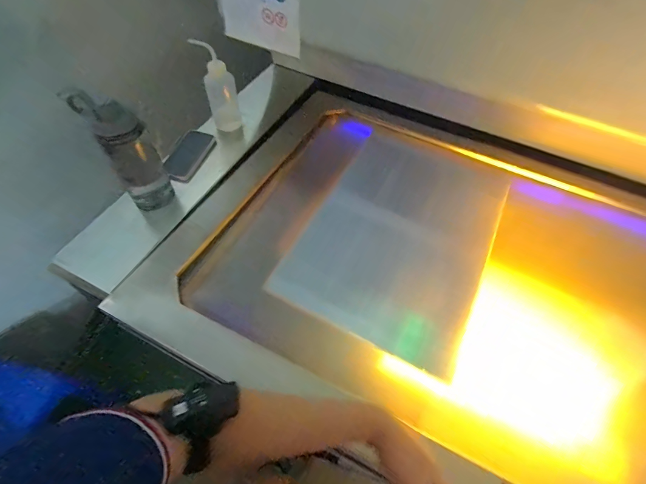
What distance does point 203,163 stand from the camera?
0.865 meters

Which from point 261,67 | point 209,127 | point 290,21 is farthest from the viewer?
point 261,67

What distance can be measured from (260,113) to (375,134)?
0.402 m

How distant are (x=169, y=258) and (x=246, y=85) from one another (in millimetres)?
650

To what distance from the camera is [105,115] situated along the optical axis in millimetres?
596

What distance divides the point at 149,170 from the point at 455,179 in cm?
81.8

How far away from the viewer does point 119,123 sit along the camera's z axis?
0.617m

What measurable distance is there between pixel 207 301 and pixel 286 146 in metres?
0.453

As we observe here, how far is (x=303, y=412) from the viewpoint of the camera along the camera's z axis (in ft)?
1.334

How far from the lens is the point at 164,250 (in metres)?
0.679

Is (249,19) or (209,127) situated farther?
(209,127)

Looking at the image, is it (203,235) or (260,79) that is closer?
(203,235)

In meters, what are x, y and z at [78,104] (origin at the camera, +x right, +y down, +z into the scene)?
(-0.425, -0.240, 0.591)

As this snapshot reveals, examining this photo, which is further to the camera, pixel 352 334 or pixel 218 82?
pixel 218 82

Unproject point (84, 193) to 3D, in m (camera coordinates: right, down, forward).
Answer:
(-0.600, -0.121, 0.856)

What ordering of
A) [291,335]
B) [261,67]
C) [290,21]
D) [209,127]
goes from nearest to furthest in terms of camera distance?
[291,335] → [290,21] → [209,127] → [261,67]

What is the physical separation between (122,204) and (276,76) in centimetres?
63.9

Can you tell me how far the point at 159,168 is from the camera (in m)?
0.834

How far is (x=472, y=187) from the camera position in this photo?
3.225 ft

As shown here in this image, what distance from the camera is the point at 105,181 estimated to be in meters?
0.873

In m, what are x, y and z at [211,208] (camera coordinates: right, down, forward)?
(-0.253, -0.077, 0.775)

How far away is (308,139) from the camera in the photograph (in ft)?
3.061

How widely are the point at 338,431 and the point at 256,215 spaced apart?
1.820ft
